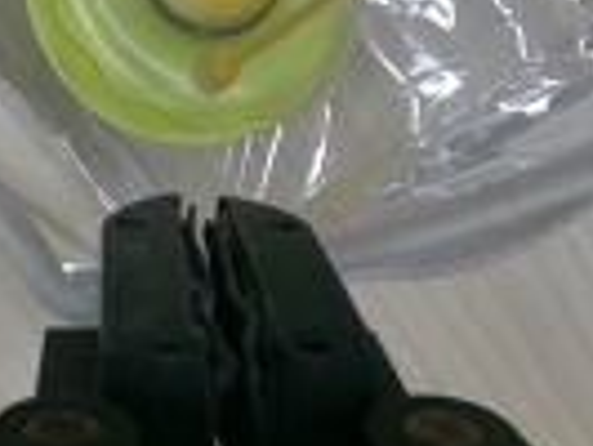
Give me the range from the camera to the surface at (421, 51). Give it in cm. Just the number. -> 31.7
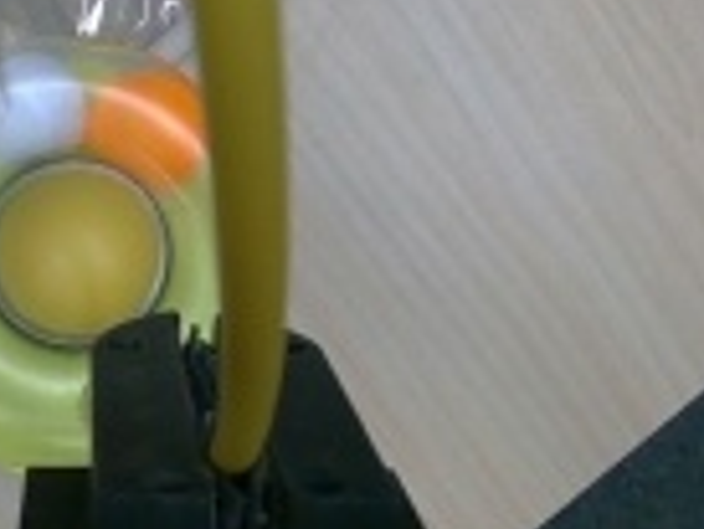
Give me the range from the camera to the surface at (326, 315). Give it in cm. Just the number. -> 41.6
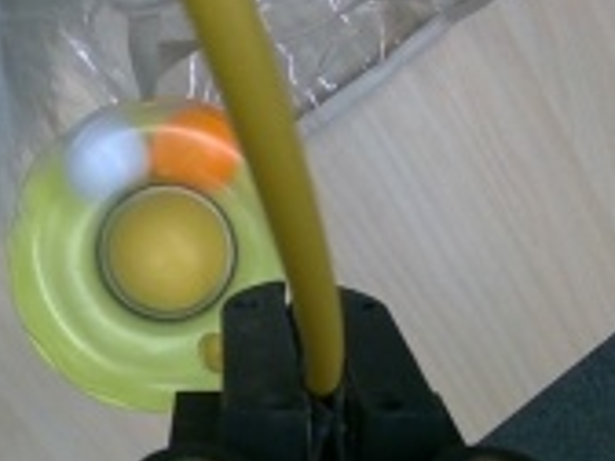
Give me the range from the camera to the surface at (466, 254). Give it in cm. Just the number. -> 51.0
